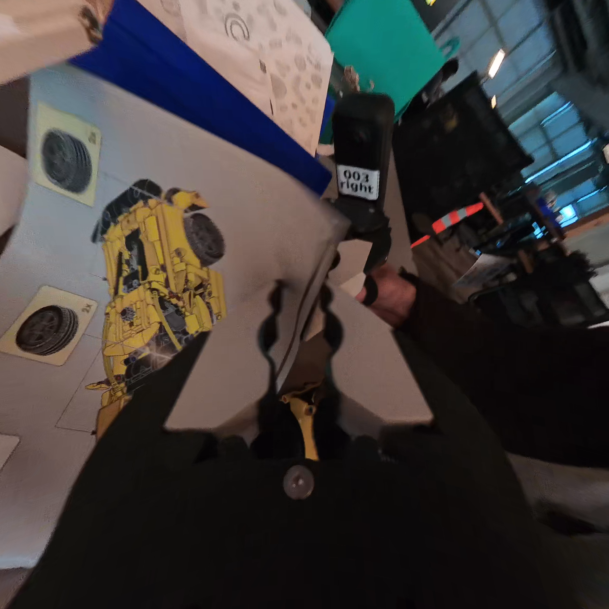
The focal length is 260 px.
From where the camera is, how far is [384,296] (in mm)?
286

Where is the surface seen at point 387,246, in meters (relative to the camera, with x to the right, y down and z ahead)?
(0.065, -0.045, 0.201)

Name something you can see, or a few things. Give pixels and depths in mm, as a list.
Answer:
- instruction booklet (230, 204): 145 mm

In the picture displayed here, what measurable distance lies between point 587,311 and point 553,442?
2255mm

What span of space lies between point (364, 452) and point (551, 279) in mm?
2658

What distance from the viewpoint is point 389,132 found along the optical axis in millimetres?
188

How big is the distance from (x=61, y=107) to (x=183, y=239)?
0.102 metres

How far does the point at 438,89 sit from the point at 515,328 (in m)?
4.324

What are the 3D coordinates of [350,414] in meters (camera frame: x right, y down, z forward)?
(0.012, 0.030, 0.069)

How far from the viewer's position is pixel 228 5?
0.277 m

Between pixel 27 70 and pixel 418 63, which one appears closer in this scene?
pixel 27 70

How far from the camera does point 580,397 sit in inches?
10.09

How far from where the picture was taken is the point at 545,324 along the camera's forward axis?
6.271 ft

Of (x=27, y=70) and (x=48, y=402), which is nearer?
(x=27, y=70)

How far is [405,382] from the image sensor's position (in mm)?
75

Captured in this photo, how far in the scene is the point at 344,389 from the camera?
0.240 ft

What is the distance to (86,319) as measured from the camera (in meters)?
0.176

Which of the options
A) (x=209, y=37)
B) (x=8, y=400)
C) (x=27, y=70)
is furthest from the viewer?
(x=209, y=37)
